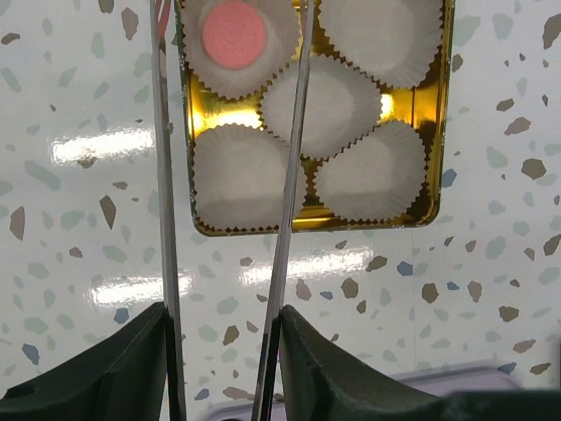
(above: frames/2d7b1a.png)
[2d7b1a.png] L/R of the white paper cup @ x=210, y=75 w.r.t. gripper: left
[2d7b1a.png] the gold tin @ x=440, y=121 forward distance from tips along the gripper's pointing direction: 15.3 cm
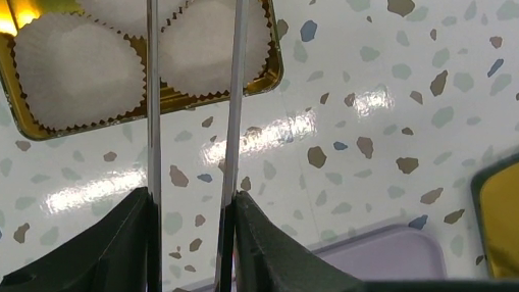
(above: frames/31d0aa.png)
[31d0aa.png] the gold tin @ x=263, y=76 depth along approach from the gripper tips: 12.1 cm
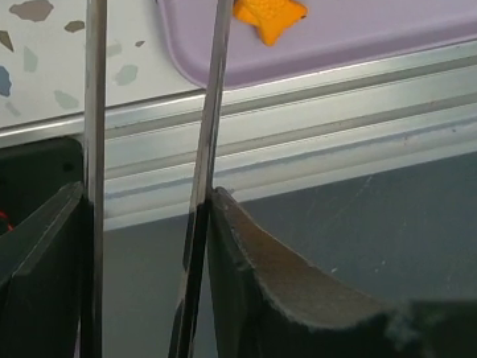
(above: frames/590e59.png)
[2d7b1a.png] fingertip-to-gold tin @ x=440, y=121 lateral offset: 13.9 cm right
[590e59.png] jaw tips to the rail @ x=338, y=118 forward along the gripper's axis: 13.0 cm
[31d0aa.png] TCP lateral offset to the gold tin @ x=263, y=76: 4.2 cm right
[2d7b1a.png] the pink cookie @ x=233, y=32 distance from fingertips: 21.1 cm
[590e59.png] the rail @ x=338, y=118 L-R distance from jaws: 11.2 cm right
